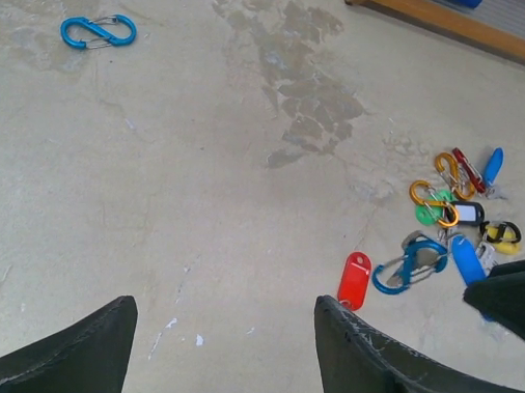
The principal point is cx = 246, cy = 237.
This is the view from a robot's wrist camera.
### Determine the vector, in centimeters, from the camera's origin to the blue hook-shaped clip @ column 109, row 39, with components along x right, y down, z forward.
(-9.8, -14.2, 28.6)

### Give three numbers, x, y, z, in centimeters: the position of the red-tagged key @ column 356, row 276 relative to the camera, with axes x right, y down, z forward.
(8.6, 3.0, 31.7)

